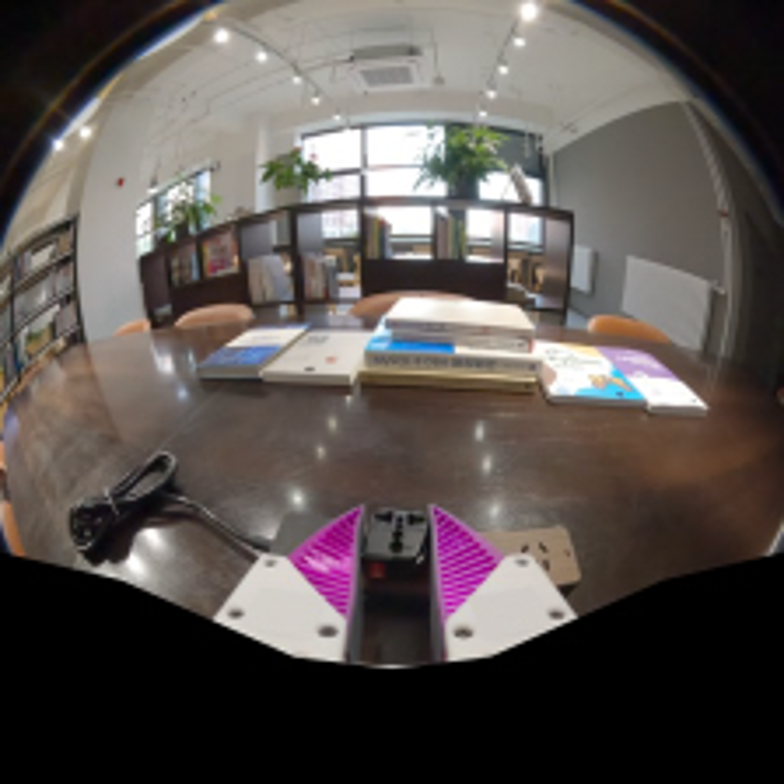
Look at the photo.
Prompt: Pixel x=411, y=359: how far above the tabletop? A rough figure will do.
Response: about 38 mm

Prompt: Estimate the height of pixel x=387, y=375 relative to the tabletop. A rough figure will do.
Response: about 16 mm

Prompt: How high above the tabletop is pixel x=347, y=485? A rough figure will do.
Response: about 0 mm

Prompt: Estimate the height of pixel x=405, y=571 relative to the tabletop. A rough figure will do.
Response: about 45 mm

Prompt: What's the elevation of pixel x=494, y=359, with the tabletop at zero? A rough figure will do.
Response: about 43 mm

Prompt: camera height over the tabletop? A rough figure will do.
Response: about 215 mm

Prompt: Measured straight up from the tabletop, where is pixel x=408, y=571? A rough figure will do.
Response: about 44 mm

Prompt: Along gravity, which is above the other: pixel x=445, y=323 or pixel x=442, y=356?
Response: pixel x=445, y=323

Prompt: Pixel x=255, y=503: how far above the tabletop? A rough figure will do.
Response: about 0 mm

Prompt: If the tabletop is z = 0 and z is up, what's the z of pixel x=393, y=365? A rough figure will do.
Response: about 27 mm

